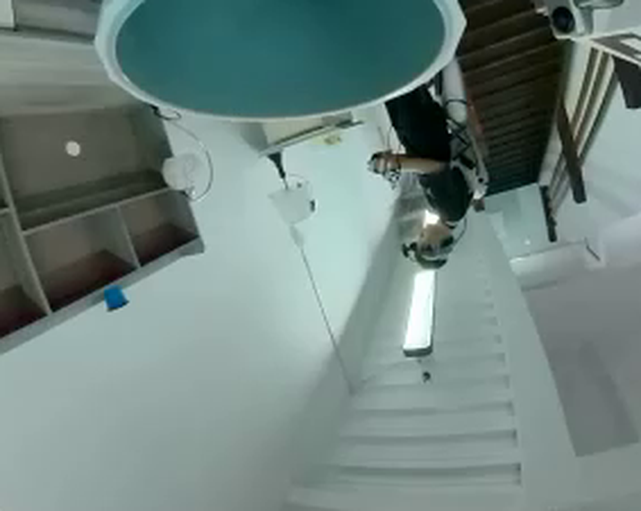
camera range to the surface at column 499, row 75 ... 3.17 m
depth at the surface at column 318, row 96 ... 0.09 m
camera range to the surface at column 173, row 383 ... 1.20 m
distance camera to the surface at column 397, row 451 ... 2.05 m
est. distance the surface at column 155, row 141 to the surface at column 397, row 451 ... 2.13 m
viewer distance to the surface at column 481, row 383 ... 2.29 m
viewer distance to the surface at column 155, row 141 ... 1.13 m
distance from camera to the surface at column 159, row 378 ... 1.15 m
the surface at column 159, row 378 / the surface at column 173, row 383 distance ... 0.07 m
